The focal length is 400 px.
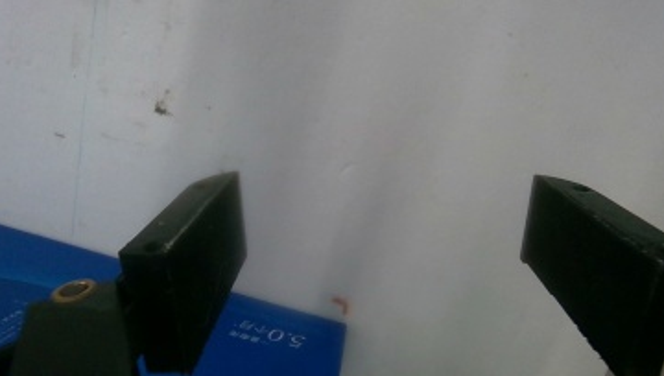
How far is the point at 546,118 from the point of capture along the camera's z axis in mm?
185

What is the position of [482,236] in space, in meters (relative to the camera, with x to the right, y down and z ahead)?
(0.076, 0.025, 0.198)

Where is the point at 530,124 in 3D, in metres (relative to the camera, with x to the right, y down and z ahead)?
(0.094, -0.030, 0.186)

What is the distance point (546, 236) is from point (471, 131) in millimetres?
106

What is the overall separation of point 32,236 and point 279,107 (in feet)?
0.50

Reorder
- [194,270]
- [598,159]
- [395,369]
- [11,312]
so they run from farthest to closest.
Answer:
[395,369] > [598,159] > [11,312] > [194,270]

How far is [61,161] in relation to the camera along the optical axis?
0.699 feet

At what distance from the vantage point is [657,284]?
0.06 meters

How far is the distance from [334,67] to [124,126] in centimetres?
11.1

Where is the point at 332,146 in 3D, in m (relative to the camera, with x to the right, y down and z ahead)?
(0.001, -0.020, 0.197)

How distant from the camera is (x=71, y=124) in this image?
0.21 metres

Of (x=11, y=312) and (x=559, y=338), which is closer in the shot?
(x=11, y=312)

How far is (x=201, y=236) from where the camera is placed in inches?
3.32

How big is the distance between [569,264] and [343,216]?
4.99 inches

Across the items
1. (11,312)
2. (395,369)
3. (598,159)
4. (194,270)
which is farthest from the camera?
(395,369)

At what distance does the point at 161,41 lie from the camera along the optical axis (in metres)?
0.20

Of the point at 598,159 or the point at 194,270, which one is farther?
the point at 598,159

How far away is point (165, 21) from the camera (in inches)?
7.64

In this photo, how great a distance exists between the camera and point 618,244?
0.07 m

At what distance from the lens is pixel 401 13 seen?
18.3 cm

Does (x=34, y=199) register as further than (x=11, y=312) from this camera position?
Yes

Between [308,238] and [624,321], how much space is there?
0.497 ft

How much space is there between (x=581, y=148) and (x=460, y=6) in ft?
0.29
